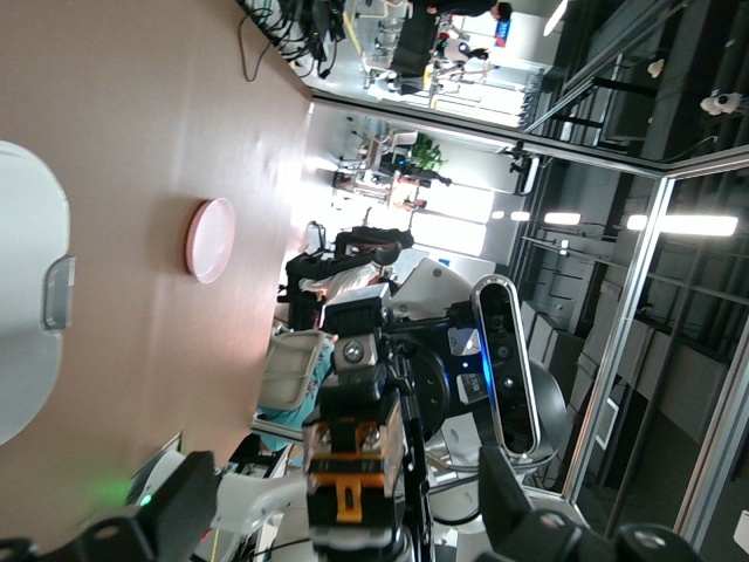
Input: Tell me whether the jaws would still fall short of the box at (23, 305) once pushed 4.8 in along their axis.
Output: yes
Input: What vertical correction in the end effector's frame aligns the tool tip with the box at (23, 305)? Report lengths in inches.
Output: up: 1.2 in
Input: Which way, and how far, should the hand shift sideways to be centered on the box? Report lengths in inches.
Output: left: 10.4 in
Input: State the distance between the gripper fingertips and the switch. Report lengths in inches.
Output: 1.2 in
